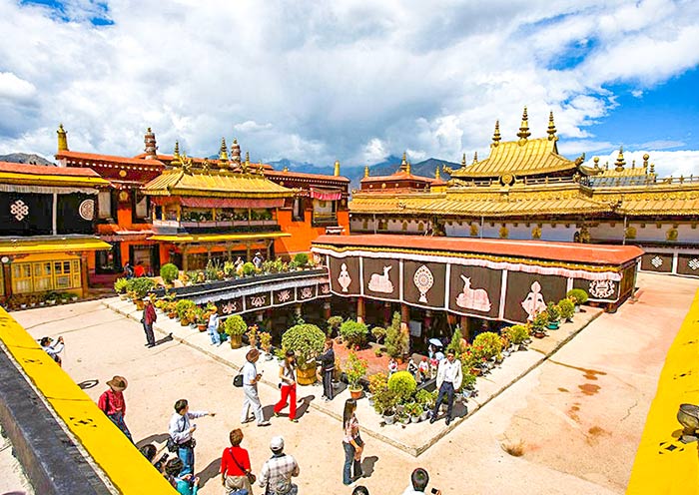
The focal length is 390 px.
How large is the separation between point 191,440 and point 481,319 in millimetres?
16101

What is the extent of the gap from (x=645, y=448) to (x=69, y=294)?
21476mm

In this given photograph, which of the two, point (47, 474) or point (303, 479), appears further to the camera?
point (303, 479)

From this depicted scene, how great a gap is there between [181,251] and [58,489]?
2264 centimetres

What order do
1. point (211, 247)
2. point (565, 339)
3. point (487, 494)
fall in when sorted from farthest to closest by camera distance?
point (211, 247) > point (565, 339) > point (487, 494)

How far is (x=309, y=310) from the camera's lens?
25609mm

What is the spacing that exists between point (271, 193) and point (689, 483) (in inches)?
982

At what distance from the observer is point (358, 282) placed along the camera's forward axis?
22969mm

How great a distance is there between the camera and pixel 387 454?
7078mm

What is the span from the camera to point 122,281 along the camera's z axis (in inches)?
718

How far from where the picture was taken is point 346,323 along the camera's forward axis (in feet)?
73.5

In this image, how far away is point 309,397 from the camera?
9.31m

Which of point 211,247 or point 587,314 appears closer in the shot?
point 587,314

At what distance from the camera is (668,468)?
279 cm

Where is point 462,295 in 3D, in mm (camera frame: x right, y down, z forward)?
(5469, 2337, 18625)

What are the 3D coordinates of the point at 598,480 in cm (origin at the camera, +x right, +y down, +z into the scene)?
(388, 363, 602)

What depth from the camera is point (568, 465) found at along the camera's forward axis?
21.0ft

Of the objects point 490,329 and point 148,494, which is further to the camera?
point 490,329

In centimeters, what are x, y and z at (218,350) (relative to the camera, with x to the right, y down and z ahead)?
(-415, 326, 1219)

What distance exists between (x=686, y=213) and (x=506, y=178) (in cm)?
981

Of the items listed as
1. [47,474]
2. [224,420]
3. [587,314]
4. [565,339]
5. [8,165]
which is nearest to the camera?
[47,474]

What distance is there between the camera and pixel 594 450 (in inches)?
265

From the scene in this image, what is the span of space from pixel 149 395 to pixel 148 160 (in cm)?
2008
